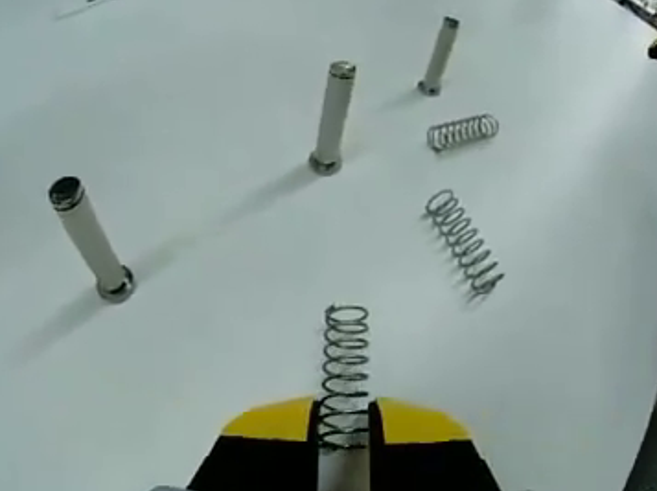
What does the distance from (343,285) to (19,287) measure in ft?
0.481

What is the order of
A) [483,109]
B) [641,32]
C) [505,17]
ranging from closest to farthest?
[483,109] < [505,17] < [641,32]

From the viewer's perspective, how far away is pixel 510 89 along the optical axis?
0.937ft

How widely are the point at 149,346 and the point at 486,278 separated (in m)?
0.146

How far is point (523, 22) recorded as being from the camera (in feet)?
1.399

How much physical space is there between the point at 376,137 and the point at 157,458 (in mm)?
194

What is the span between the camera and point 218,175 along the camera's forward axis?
7.25 inches

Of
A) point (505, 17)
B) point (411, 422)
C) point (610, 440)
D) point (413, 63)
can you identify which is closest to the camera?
point (411, 422)

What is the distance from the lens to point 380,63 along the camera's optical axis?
0.890 ft

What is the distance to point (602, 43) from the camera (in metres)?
0.489

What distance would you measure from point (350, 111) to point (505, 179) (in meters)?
0.103

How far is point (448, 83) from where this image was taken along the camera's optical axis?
27.0 centimetres

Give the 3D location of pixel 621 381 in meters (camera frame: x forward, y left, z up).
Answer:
(0.142, -0.141, -0.070)

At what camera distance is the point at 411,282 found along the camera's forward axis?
163mm

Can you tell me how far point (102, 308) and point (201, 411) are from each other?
0.058 metres

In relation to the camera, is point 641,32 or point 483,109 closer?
point 483,109

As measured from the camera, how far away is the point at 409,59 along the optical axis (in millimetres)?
284

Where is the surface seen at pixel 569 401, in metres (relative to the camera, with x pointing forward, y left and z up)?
(0.136, -0.104, -0.070)

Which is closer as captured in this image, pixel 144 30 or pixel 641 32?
pixel 144 30

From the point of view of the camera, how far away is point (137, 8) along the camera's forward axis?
0.300 m

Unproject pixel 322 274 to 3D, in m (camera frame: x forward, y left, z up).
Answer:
(0.160, 0.002, -0.012)

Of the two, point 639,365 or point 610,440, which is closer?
point 610,440

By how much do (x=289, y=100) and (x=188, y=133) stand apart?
66 mm
